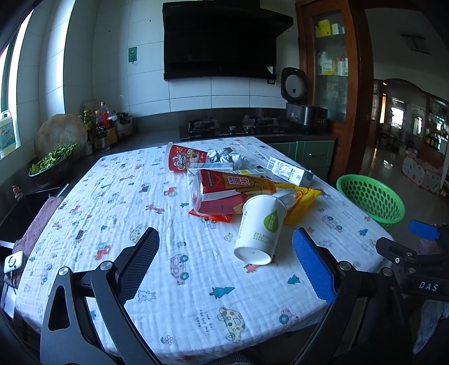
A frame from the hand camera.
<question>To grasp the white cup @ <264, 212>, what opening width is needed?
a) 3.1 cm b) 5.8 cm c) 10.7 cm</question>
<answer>b)</answer>
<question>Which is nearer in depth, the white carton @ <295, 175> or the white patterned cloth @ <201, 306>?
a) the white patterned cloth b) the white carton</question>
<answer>a)</answer>
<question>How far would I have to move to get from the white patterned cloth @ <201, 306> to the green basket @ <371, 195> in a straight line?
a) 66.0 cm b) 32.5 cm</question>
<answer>a)</answer>
